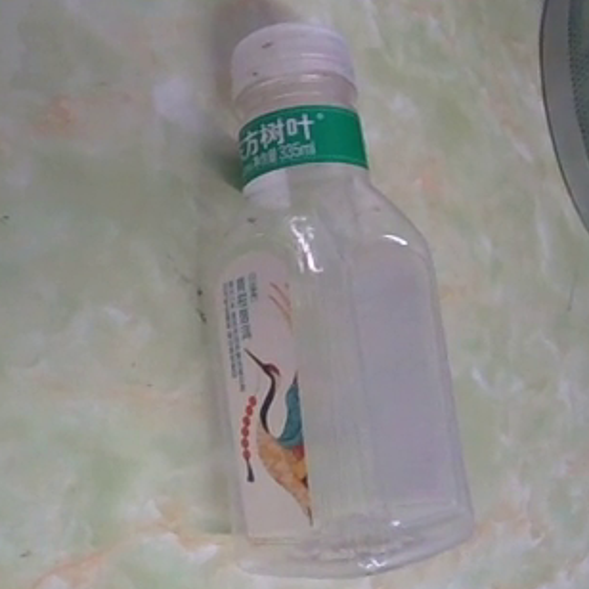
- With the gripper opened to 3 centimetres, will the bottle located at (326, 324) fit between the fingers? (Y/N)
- N
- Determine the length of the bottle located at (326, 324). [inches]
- 6.4 inches
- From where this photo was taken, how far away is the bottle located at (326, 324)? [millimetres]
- 204 millimetres
